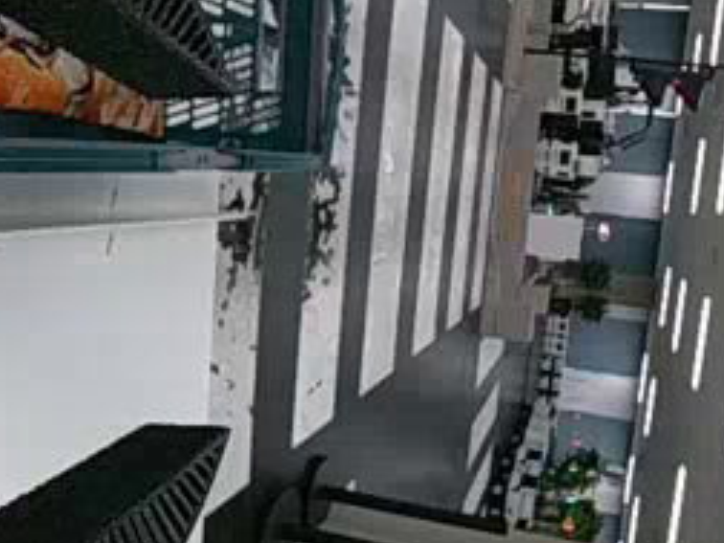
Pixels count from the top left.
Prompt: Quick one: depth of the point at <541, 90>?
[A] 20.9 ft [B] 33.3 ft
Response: A

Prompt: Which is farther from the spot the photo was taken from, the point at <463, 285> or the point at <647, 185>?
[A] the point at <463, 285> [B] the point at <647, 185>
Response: B

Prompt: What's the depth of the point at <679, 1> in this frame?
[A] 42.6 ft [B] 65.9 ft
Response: A

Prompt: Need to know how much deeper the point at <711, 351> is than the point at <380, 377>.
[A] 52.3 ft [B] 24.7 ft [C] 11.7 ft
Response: C

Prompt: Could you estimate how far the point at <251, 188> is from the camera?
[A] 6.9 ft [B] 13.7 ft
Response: A

